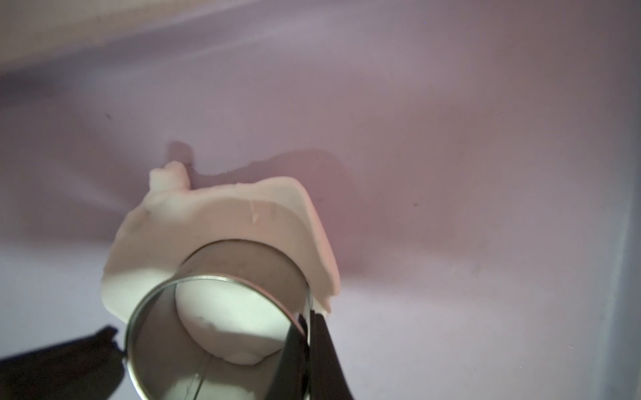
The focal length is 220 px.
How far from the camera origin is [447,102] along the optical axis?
0.295 feet

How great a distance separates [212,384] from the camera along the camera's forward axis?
0.103 metres

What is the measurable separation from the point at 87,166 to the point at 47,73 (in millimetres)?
34

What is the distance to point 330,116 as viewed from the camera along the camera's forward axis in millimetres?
91

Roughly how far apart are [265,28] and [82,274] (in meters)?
0.137

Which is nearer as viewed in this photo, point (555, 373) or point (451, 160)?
point (451, 160)

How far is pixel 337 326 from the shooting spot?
11.9 cm

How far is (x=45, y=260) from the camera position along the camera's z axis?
0.109 m

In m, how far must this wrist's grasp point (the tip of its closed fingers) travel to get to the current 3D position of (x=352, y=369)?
0.055

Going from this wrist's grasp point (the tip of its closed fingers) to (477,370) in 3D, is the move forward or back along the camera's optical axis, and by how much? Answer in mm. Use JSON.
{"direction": "forward", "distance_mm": 31}

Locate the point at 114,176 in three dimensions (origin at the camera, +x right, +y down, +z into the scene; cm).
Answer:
(-8.6, -1.0, 9.8)

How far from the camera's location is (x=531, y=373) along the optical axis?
0.416 ft

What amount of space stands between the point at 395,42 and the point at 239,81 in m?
0.061

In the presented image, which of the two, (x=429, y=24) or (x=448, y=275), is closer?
(x=429, y=24)

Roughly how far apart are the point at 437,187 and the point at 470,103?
3.4 cm

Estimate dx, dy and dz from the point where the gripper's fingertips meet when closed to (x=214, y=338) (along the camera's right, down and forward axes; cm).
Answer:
(-4.8, 1.3, 1.5)

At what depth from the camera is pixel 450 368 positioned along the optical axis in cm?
12.6

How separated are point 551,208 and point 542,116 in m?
0.040

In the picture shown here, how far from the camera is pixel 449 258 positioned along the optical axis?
4.27 inches

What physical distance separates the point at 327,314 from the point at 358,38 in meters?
0.114

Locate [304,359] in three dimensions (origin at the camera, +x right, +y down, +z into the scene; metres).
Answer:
(-0.002, 0.048, 0.072)

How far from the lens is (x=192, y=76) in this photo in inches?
3.42

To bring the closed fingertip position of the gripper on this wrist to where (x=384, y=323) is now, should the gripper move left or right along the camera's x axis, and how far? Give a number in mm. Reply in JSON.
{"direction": "right", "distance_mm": 38}

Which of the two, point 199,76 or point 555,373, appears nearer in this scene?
point 199,76

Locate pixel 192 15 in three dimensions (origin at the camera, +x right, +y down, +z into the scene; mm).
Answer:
(-44, -63, 82)
